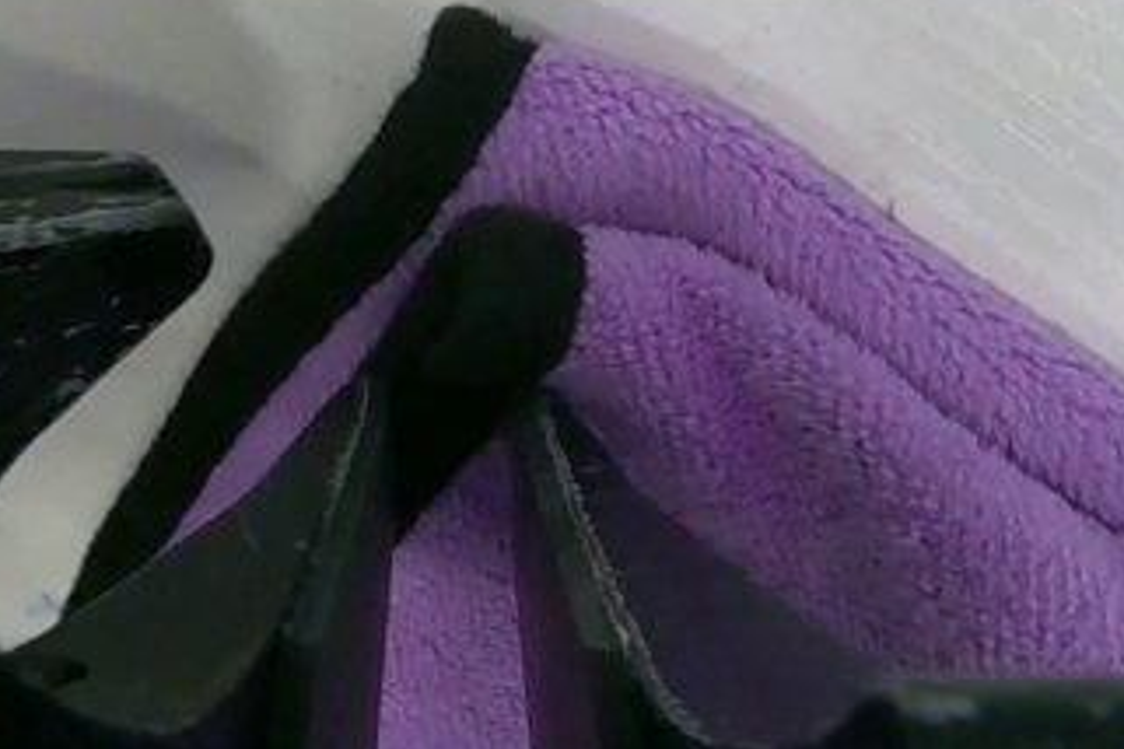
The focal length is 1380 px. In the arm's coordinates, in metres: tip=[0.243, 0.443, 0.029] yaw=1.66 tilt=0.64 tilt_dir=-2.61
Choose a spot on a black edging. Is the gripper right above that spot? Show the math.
Black edging: pixel (421, 152)
Spot straight below the gripper: (449, 418)
Error right in the picture ≈ -0.007 m
Error up in the picture ≈ 0.028 m
Picture right, in the arm's axes = (cos(yaw), sin(yaw)) = (cos(1.66), sin(1.66)) = (-0.089, 0.996)
Picture up, in the arm's axes = (-sin(yaw), cos(yaw)) = (-0.996, -0.089)
Move = error right × picture right + error up × picture up = -0.007 × (-0.089, 0.996) + 0.028 × (-0.996, -0.089) = (-0.027, -0.009) m
Goal = tip + move = (0.243, 0.443) + (-0.027, -0.009) = (0.216, 0.434) m
Length of the move = √((-0.027)² + (-0.009)²) = 0.028 m
Lined up (within 0.02 m)? 0.028 ≥ 0.02, so no
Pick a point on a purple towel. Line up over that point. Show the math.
Purple towel: pixel (866, 425)
Spot straight below the gripper: (449, 418)
Error right in the picture ≈ 0.042 m
Error up in the picture ≈ 0.003 m
Picture right, in the arm's axes = (cos(yaw), sin(yaw)) = (cos(1.66), sin(1.66)) = (-0.089, 0.996)
Picture up, in the arm's axes = (-sin(yaw), cos(yaw)) = (-0.996, -0.089)
Move = error right × picture right + error up × picture up = 0.042 × (-0.089, 0.996) + 0.003 × (-0.996, -0.089) = (-0.007, 0.042) m
Goal = tip + move = (0.243, 0.443) + (-0.007, 0.042) = (0.236, 0.485) m
Length of the move = √((-0.007)² + 0.042²) = 0.043 m
Lined up already (within 0.02 m)? 0.043 ≥ 0.02, so no
